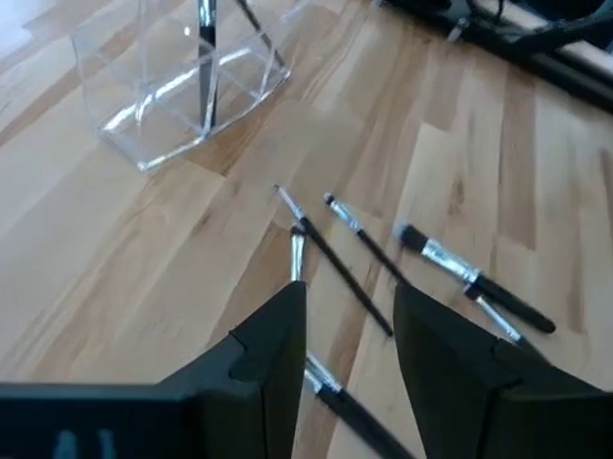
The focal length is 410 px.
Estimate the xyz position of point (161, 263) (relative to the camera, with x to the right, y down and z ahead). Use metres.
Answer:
(-0.090, 0.021, 0.261)

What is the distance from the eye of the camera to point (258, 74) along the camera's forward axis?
0.39 metres

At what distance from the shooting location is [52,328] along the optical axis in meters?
0.23

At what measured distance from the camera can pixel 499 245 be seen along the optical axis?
0.35 meters

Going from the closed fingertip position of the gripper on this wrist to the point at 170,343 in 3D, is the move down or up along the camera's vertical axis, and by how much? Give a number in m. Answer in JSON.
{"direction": "down", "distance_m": 0.045}

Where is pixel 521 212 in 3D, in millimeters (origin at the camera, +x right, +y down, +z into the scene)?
(204, -16, 383)

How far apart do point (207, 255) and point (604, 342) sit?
0.32 meters

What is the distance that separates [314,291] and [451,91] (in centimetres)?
31.3

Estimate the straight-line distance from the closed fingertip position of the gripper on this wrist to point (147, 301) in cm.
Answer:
17.6

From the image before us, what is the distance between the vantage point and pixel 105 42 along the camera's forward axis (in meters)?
0.35

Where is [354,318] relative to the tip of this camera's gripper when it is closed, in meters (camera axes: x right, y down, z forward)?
(0.018, 0.039, 0.167)

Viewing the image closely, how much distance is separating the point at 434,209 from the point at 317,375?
182 mm

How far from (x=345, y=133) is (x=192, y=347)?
0.23 meters

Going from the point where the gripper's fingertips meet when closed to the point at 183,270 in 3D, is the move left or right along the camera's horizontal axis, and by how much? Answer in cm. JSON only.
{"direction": "left", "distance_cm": 9.1}

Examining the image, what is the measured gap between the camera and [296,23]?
448 mm

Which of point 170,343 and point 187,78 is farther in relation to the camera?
point 187,78

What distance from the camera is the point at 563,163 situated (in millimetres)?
447

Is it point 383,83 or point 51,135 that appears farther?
point 383,83

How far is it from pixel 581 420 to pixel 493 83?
53.5 centimetres

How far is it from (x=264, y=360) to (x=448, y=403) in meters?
0.04

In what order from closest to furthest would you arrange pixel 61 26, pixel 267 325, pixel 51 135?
1. pixel 267 325
2. pixel 51 135
3. pixel 61 26

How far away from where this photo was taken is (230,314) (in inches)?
10.07

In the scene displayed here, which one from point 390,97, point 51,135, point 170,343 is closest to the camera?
point 170,343

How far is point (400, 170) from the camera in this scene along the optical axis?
368mm

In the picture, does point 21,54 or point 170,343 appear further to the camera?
point 21,54

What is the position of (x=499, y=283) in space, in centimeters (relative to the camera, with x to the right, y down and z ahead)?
(15.6, 4.4, 32.7)

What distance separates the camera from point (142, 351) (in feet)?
0.76
